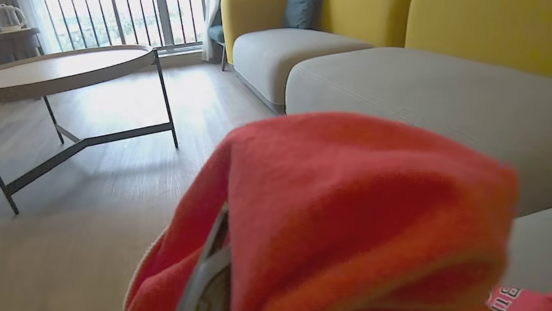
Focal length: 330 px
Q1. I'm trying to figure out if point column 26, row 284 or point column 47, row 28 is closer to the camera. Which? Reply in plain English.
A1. Between point column 26, row 284 and point column 47, row 28, the lens is nearest to point column 26, row 284.

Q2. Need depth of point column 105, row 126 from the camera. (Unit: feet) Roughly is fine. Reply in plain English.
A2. Point column 105, row 126 appears at a camera distance of 6 feet.

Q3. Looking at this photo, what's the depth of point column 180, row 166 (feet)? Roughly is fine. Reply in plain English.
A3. The distance from the camera to point column 180, row 166 comes out to 4 feet.

